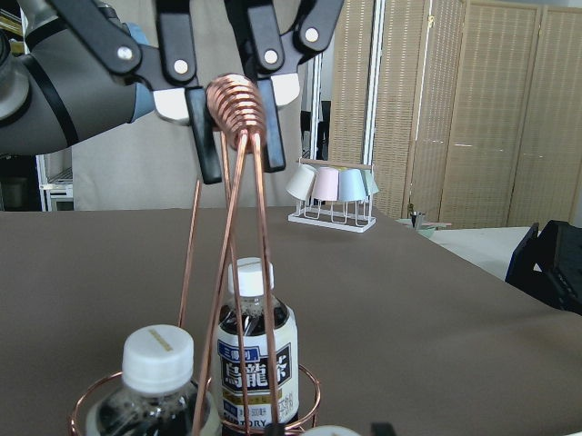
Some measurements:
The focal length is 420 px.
**What is the direct line distance between point (515, 300) and point (525, 117)? Measure in cm. Just the number.**
178

**please estimate depth for point (327, 172)
Measure in cm. Just the number.**
113

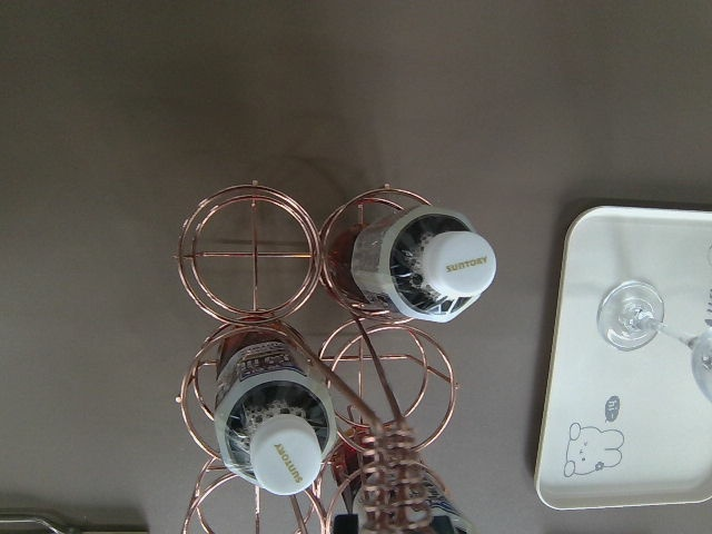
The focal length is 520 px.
**What is the direct line distance between point (154, 99) and point (342, 116)? Measure in cm. Just the number.**
15

**please estimate depth for point (437, 314)
Measure in cm. Just the number.**
31

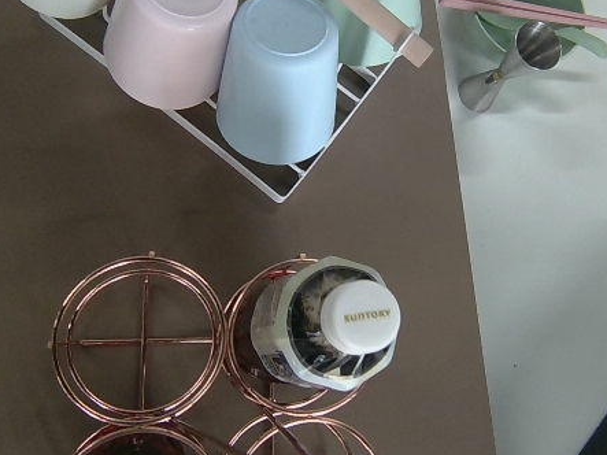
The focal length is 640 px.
**What is the direct line distance between point (489, 114) and point (588, 229)? Measure in cm. Just the number.**
16

**please estimate depth for point (487, 235)
Measure in cm. Just the number.**
63

